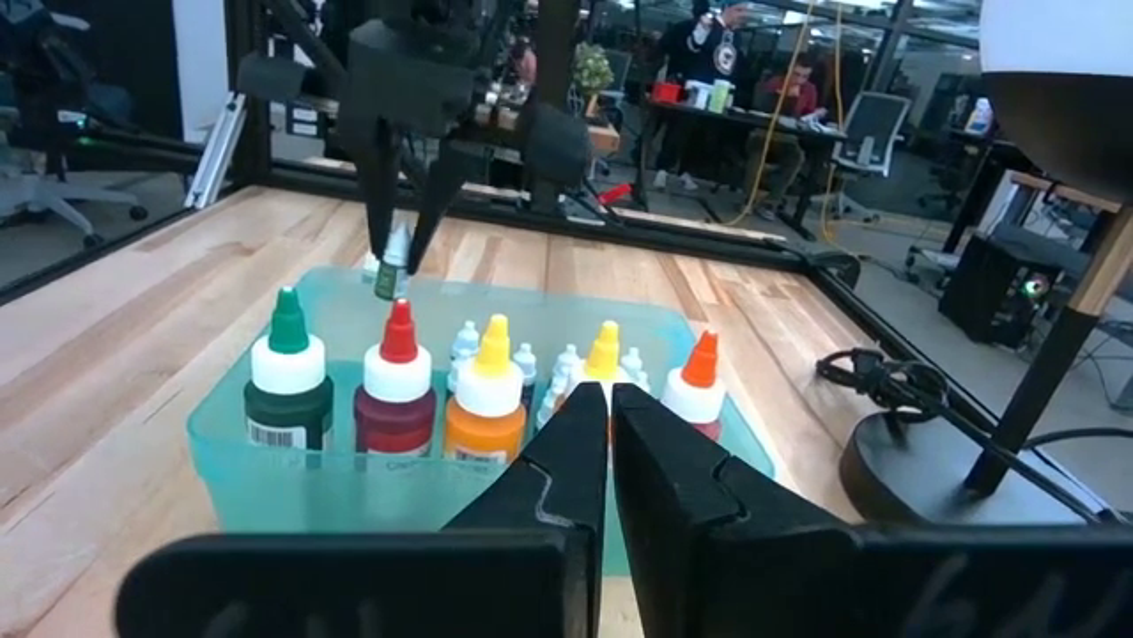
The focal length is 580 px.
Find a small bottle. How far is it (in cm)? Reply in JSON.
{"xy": [289, 390], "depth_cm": 21.6}
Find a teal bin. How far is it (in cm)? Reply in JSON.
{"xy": [280, 490], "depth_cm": 21.8}
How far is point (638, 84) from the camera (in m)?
3.164
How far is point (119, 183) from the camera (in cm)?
247.7
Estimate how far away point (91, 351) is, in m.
0.364
